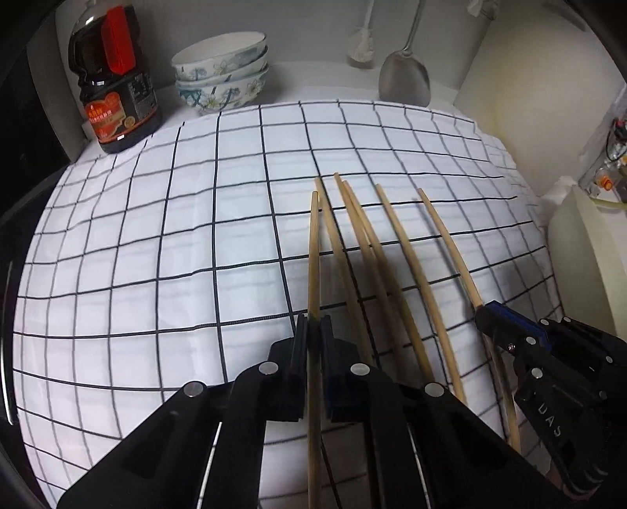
distance between the surface at (127, 128) and the surface at (319, 154) - 24cm
the checked cloth seen at (157, 274) distance to camera - 15cm
depth of the surface at (319, 154) - 22cm
the surface at (417, 311) distance to camera - 16cm
the surface at (200, 324) depth from viewpoint - 14cm
the surface at (187, 128) depth - 21cm
